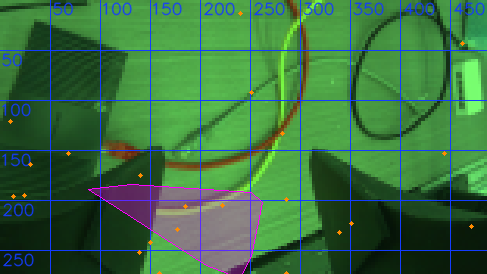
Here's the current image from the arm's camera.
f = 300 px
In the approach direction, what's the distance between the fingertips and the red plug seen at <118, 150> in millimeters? About 54mm
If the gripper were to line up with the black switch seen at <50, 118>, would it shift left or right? Left
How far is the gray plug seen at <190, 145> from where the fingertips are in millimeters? About 147mm
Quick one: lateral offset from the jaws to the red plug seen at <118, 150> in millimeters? Left by 97mm
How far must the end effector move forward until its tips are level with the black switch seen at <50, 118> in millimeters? About 54mm
